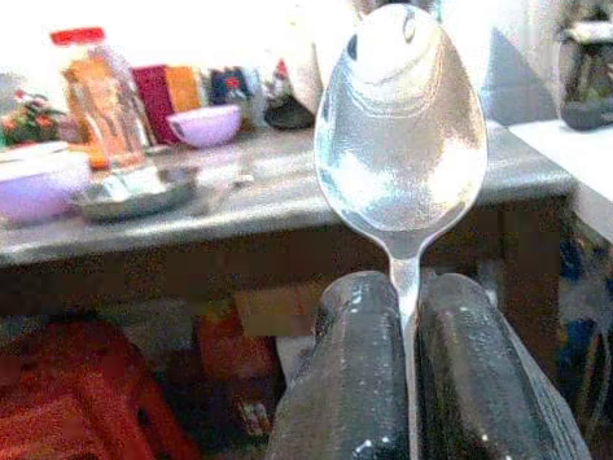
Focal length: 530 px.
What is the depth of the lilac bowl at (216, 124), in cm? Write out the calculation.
Actual size ~ 12.3 cm
Endpoints: (175, 133), (240, 120)
Size in the image = sqrt((240 - 175)**2 + (133 - 120)**2) = 66 px
Depth = focal length * actual size / size in the image = 530 * 12.3 / 66 = 98.8 cm
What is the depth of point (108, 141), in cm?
83.9
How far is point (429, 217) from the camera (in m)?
0.11
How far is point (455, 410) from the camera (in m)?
0.06
